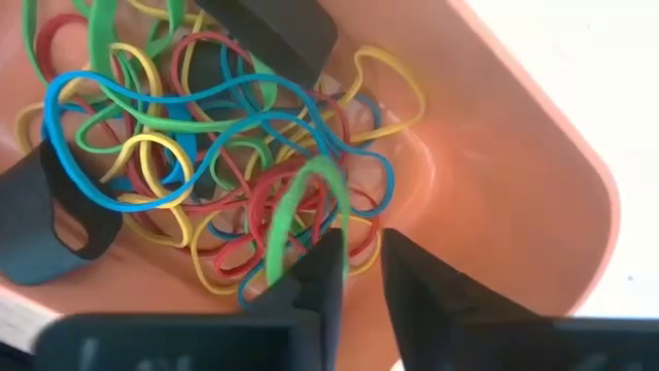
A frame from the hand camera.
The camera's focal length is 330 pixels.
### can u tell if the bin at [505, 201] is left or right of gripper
right

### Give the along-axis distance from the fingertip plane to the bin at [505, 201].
roughly 0.011 metres

